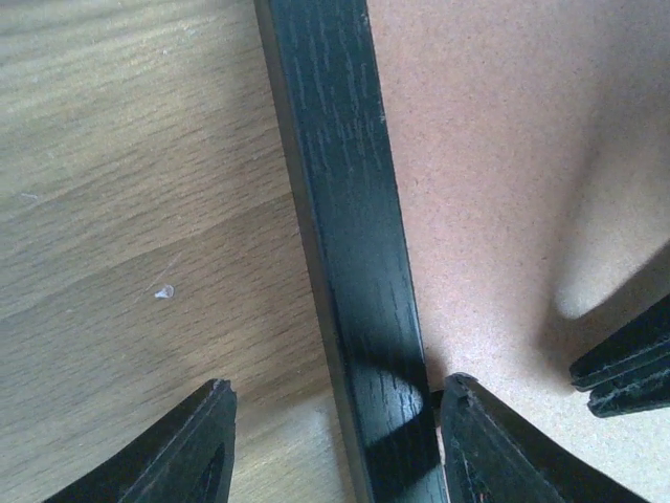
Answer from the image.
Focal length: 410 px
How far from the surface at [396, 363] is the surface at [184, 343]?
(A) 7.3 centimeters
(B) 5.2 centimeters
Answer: B
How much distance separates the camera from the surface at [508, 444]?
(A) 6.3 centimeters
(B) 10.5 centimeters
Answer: A
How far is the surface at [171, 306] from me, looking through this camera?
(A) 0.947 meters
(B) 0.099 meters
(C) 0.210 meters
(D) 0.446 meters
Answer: B
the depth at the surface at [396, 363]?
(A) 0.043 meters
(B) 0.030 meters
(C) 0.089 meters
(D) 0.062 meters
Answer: C
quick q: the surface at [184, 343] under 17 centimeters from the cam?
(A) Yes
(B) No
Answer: A
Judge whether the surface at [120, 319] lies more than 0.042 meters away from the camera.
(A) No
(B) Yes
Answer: B
